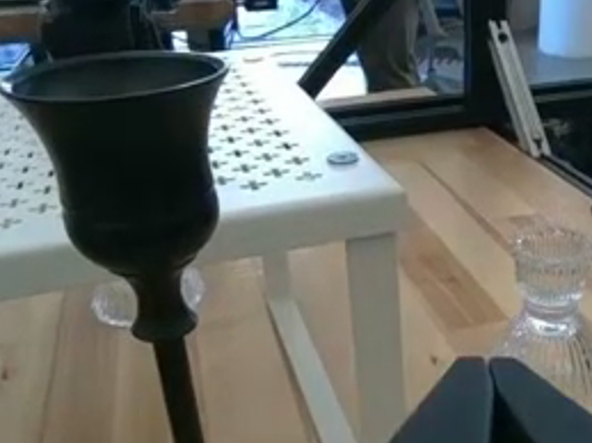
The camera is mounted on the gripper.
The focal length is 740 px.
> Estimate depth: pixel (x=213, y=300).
Roughly 20.6 in
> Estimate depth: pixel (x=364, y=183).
Roughly 8.7 in
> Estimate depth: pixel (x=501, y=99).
Roughly 32.4 in
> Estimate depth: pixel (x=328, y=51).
Roughly 31.0 in
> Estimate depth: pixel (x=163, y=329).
Roughly 5.4 in
